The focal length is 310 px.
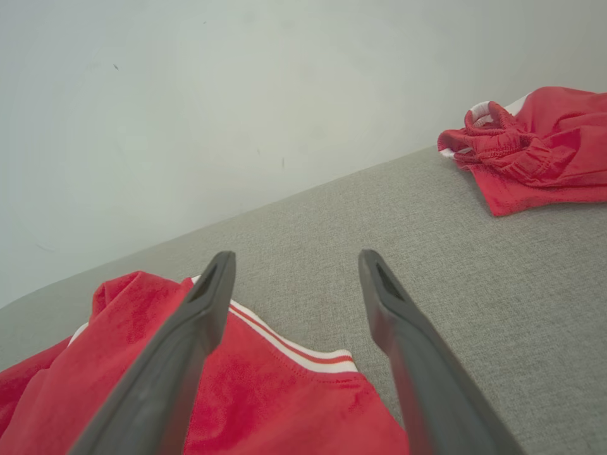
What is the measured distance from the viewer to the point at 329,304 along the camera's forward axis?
0.212 metres

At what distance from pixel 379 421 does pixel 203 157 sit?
0.498 m

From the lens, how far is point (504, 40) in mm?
435

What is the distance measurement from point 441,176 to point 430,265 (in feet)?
0.409

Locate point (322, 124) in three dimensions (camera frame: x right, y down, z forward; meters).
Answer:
(0.031, -0.169, 0.507)

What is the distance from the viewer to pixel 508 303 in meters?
0.166

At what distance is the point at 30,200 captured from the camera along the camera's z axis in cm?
59.0

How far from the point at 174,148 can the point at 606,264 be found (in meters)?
0.558

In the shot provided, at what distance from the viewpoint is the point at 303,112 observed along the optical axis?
1.631ft

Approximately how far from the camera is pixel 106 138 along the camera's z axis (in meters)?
0.525

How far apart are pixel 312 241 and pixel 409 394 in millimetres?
217

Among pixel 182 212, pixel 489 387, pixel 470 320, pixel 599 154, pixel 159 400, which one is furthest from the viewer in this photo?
pixel 182 212

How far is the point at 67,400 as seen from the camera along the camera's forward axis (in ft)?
0.522

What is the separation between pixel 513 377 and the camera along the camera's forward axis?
5.44 inches

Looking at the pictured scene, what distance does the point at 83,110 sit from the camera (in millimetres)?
503

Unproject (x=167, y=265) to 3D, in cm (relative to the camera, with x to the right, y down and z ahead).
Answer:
(-15.5, 4.3, 35.3)

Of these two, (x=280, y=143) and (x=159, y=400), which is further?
(x=280, y=143)

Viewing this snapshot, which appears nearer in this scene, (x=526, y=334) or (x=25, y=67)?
(x=526, y=334)

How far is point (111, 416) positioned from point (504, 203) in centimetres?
24.3

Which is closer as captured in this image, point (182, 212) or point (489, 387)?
point (489, 387)

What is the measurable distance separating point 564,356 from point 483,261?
68 mm

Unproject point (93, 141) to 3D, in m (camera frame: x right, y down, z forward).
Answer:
(-0.360, -0.148, 0.528)

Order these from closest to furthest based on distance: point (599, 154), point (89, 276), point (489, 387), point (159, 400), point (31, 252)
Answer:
point (159, 400) → point (489, 387) → point (599, 154) → point (89, 276) → point (31, 252)
